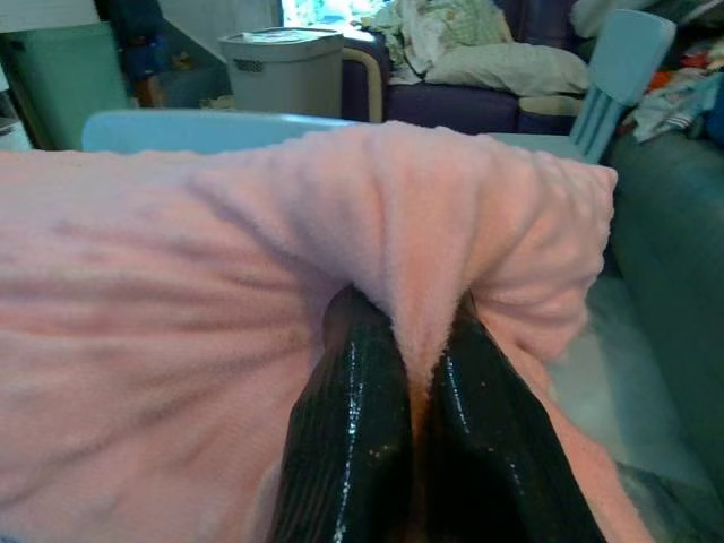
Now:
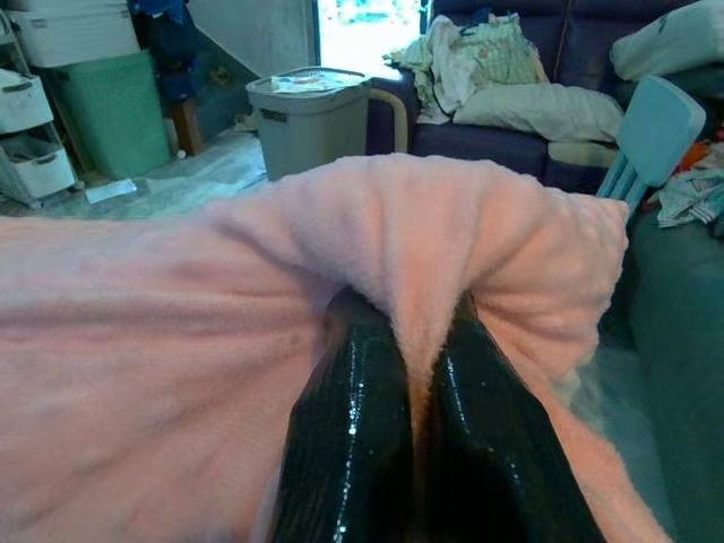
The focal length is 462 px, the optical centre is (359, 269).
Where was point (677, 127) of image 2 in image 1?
[648, 44]
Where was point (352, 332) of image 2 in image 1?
on the gripper
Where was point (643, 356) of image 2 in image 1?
[631, 267]
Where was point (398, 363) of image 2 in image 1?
on the gripper
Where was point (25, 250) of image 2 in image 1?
out of view
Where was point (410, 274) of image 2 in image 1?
moved
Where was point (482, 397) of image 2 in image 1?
on the gripper
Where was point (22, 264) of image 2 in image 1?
out of view
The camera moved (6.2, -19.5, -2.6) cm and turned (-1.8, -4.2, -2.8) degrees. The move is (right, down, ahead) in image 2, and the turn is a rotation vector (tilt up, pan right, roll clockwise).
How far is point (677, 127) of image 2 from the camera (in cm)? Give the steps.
In image 1: (648, 44)
Lens distortion: small
Corrected for the turn = (648, 44) rotated by (1.8, 4.2, 2.8) degrees = (715, 30)
Disparity in y = 30 - 127 = -97 px
Pixels from centre = 30 - 269 = -239 px
Depth = (focal length * move down - pixels from centre * move ahead) / disparity = (462 * (-19.5) - (-239) * (-2.6)) / (-97) = (-9009 - 621.4) / (-97) = -9630.4 / (-97) = 99.3 cm
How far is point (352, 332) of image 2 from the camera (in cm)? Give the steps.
In image 1: it moves with the camera, so can't triangulate
Depth ≈ 6.8 cm
